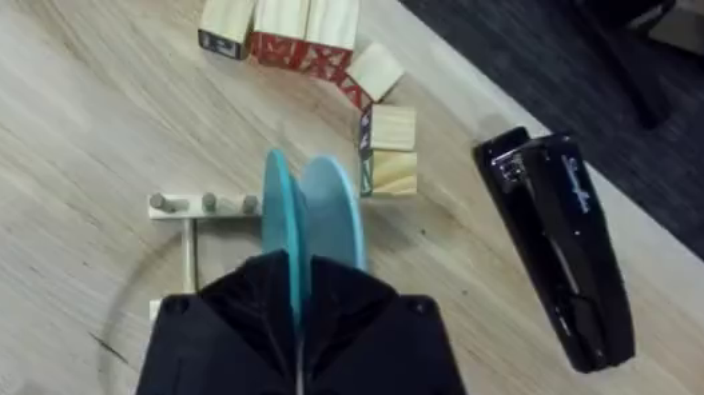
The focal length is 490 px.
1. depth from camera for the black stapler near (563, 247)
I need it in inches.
I'd say 12.7 inches.
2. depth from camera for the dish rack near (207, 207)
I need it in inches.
I'd say 11.8 inches.
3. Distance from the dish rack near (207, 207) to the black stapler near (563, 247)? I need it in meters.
~0.234 meters
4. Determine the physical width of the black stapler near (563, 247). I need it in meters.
Best guess: 0.062 meters.
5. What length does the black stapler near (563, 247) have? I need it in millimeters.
Around 176 millimeters, longest side.
